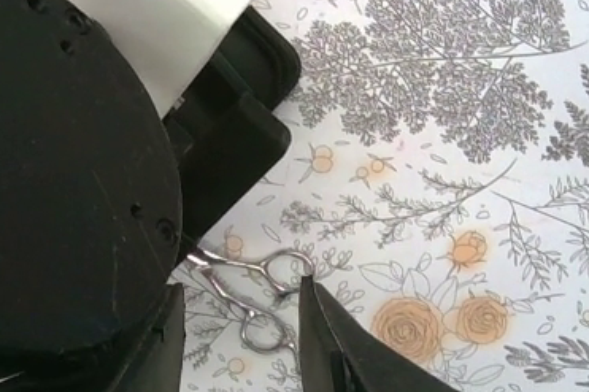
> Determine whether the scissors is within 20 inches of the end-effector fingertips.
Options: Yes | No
Yes
